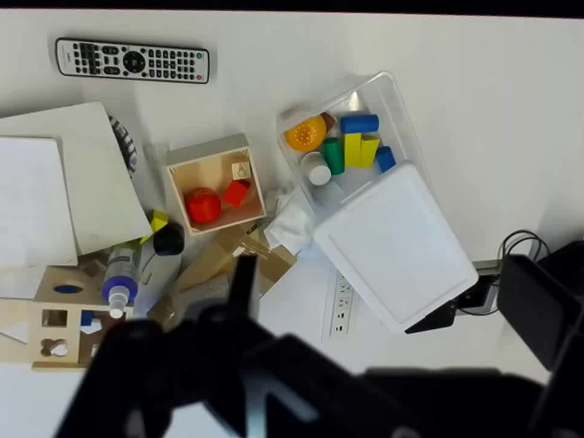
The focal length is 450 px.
**Question:** With y measured downward from the top of the image, whose center has the lower y number, the white lid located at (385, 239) or the yellow block located at (351, 137)?
**Answer:** The yellow block

**Question:** Compared with the right side of the image, does the left side show more or less of the white lid?
**Answer:** Less

**Question:** Suppose the image is mirrored so that its left and right trade places. Is the white lid then on the left or right side?
**Answer:** Left

